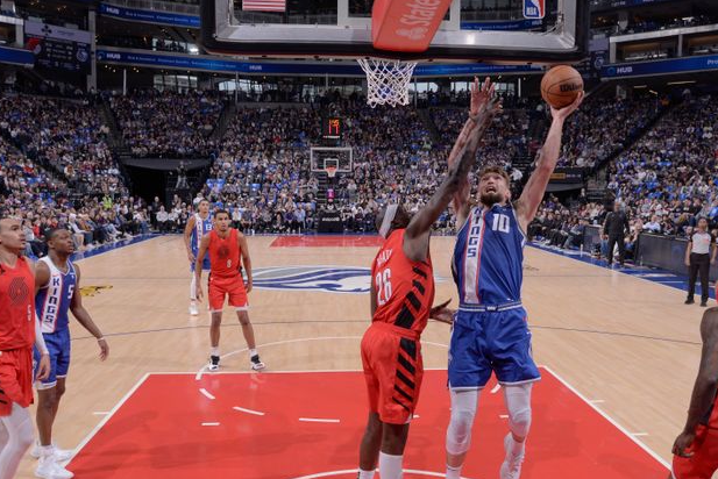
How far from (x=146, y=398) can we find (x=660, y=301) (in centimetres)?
954

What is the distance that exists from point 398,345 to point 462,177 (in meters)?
0.98

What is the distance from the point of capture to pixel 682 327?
32.1 ft

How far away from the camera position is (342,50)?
6789 millimetres

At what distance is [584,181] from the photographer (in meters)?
32.2

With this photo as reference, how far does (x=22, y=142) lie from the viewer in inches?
1202

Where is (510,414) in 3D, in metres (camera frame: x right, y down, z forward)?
(0.88, 1.02, 3.81)

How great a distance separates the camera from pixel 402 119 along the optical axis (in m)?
38.0

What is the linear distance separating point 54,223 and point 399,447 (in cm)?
1832

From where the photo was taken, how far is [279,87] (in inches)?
1623

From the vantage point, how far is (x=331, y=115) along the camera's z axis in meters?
37.4

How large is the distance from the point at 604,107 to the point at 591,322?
96.2ft

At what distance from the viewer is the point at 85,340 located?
911cm

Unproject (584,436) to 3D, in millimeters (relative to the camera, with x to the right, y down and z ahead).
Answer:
(1830, 1599, 5279)

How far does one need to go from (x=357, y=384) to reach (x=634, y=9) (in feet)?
116

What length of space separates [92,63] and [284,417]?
36391mm

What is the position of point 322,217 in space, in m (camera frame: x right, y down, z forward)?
(-1.54, -0.92, 28.79)

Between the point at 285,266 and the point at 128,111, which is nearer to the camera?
the point at 285,266

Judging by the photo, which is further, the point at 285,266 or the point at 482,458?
the point at 285,266

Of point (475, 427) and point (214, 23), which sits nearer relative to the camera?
point (475, 427)

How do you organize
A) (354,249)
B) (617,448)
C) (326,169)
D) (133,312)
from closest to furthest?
1. (617,448)
2. (133,312)
3. (354,249)
4. (326,169)

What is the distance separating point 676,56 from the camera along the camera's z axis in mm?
33997

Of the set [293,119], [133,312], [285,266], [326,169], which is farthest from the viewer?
[293,119]
